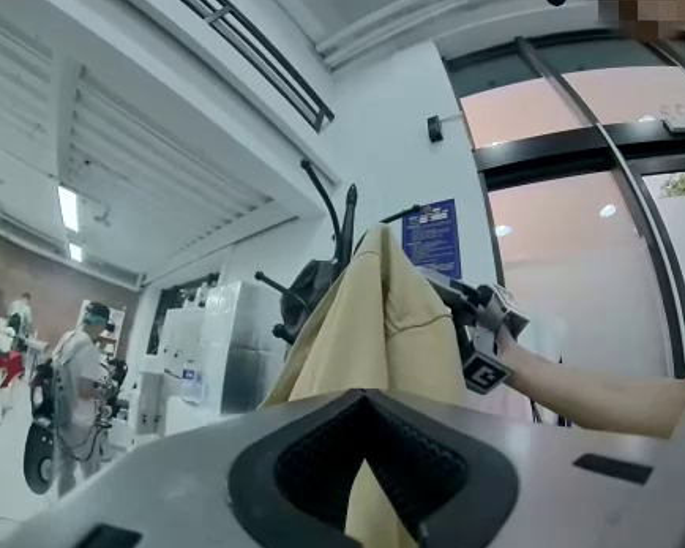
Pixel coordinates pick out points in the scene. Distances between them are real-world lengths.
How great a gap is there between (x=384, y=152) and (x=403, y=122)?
314 mm

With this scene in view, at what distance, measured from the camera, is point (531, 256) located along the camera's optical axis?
44.21 inches

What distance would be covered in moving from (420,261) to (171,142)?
1920mm

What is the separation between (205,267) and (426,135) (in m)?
3.046

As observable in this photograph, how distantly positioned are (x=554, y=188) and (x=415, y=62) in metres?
1.822

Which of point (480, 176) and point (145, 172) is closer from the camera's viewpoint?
point (480, 176)

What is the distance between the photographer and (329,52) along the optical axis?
237.8 centimetres

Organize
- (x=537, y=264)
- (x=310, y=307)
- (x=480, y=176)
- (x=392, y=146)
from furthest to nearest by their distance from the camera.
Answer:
(x=392, y=146), (x=480, y=176), (x=537, y=264), (x=310, y=307)

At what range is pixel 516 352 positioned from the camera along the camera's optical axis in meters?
0.244

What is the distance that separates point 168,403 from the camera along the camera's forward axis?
1.089m

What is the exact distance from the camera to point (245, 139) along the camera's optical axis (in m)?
1.191

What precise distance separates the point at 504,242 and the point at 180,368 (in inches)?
84.68

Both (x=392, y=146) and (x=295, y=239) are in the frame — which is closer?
(x=392, y=146)

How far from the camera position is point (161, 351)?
5.346 ft

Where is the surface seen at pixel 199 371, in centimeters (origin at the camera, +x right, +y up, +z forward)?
(-78.8, -53.4, 116.0)

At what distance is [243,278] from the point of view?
2097 millimetres

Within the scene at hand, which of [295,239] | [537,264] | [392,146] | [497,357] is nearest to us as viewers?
[497,357]

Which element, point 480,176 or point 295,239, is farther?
point 295,239

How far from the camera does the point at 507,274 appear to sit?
117.6 centimetres

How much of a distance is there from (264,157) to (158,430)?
1.815 metres

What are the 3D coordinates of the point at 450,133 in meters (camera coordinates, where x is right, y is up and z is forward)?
(0.673, 0.894, 1.292)

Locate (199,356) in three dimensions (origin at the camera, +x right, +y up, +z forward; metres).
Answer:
(-0.814, -0.463, 1.217)

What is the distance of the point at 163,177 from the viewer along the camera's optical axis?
1800 millimetres
